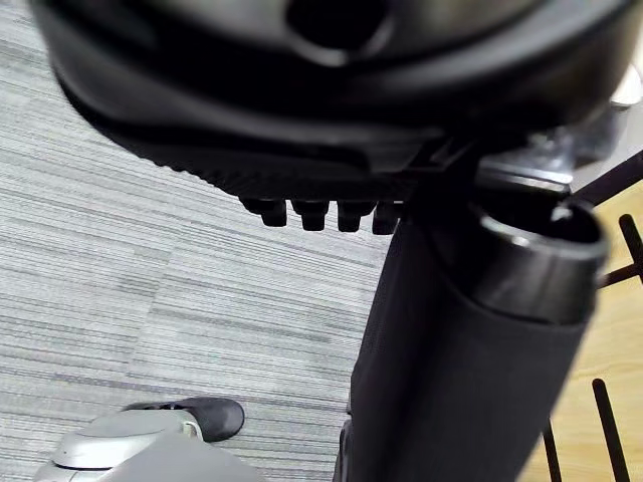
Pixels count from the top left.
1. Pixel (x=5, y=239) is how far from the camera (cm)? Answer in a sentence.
The camera sees pixel (x=5, y=239) at a depth of 56.9 centimetres.
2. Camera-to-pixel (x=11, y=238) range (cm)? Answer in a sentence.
Pixel (x=11, y=238) has a depth from the camera of 57.3 centimetres.
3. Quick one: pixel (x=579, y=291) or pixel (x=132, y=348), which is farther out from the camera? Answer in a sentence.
Ranking pixel (x=132, y=348) and pixel (x=579, y=291) by depth, the farther comes out as pixel (x=132, y=348).
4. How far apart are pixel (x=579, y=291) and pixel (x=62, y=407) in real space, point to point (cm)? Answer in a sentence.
Between pixel (x=579, y=291) and pixel (x=62, y=407), the distance is 73.2 centimetres.
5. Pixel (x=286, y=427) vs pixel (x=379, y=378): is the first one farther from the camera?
Yes
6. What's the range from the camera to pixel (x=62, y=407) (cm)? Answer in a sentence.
By my estimate, pixel (x=62, y=407) is 51.0 centimetres from the camera.
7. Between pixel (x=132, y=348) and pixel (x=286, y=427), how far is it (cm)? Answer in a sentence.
The distance from pixel (x=286, y=427) to pixel (x=132, y=348) is 33.8 centimetres.
